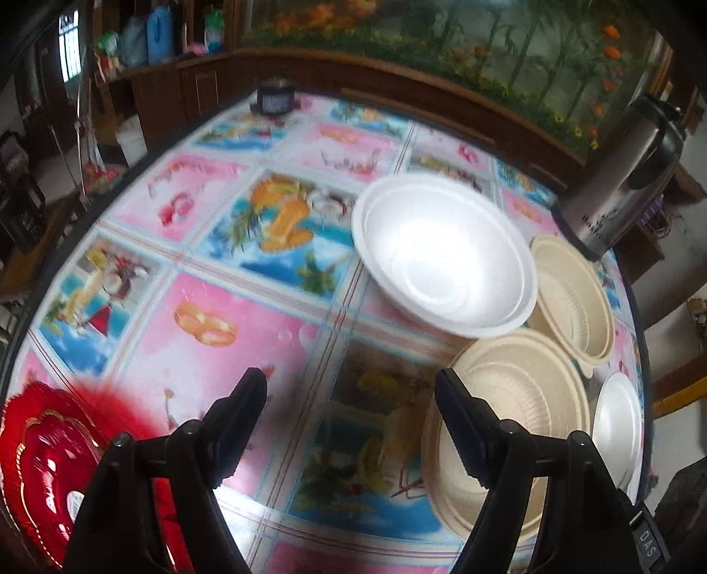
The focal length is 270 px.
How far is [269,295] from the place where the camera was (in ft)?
0.630

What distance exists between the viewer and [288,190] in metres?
0.251

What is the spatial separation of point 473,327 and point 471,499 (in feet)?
0.390

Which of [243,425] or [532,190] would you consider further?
[532,190]

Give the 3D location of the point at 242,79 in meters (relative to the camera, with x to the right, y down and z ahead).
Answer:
(-0.490, -0.997, 0.862)

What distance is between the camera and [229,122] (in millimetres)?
317

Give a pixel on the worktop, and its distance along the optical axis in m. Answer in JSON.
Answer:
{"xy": [248, 318], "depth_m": 0.181}

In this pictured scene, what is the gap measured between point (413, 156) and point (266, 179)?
0.199 metres

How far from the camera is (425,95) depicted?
0.799m

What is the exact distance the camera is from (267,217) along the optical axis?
229mm

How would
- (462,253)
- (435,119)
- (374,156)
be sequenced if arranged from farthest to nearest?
(435,119)
(374,156)
(462,253)

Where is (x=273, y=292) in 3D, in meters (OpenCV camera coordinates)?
(-0.056, -0.005, 0.194)

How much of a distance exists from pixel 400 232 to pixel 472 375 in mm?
128

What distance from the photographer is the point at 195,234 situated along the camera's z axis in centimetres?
20.8

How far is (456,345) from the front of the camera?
196 mm

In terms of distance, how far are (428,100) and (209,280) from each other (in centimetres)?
106.1

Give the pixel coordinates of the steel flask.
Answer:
(628, 177)

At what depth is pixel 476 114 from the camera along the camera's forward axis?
0.796 meters

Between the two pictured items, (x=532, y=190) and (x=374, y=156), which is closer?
(x=374, y=156)
